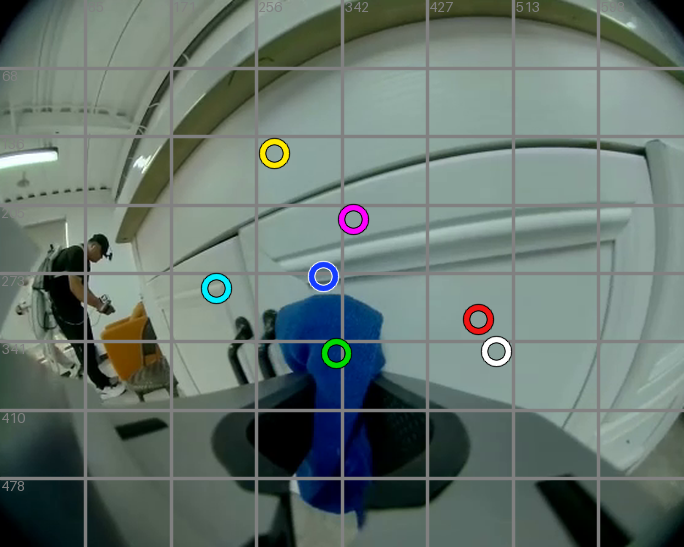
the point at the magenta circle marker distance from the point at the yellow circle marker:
2.7 inches
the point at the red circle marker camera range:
3.2 inches
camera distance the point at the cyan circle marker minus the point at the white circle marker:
2.7 inches
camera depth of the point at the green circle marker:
3.3 inches
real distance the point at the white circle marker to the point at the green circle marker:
3.5 inches
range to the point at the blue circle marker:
4.2 inches
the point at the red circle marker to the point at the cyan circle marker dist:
7.7 inches
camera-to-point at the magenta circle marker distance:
3.7 inches
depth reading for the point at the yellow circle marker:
3.9 inches
